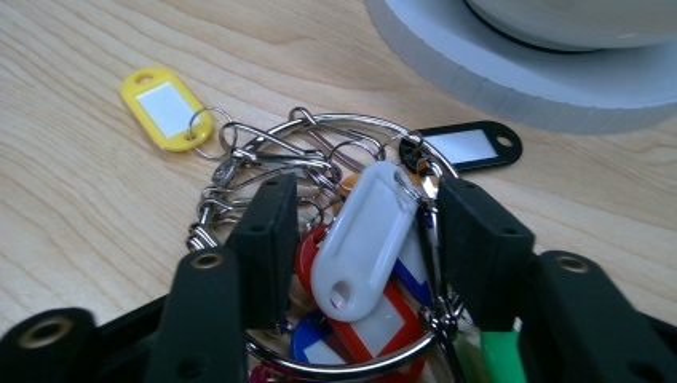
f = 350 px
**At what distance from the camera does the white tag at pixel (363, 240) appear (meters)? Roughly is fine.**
Around 0.09 m.

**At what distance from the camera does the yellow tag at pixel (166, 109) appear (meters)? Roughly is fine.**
Around 0.13 m.

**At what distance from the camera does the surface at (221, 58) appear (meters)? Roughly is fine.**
Around 0.15 m.

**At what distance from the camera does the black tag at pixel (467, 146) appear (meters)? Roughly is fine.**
Around 0.13 m.

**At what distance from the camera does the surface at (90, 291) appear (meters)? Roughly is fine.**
Around 0.10 m.

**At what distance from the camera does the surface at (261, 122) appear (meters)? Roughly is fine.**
Around 0.13 m.

